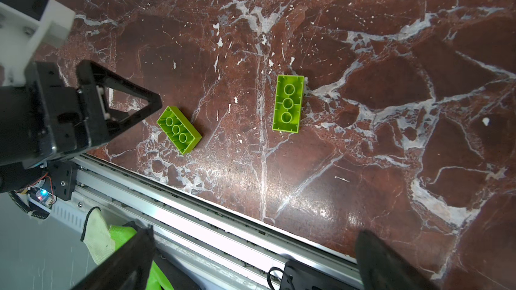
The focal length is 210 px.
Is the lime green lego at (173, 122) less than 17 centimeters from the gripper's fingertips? no
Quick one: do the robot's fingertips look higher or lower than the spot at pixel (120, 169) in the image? lower
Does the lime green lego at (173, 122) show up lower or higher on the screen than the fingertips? higher
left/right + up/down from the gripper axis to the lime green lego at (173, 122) 11.1 centimeters to the left and 4.9 centimeters down
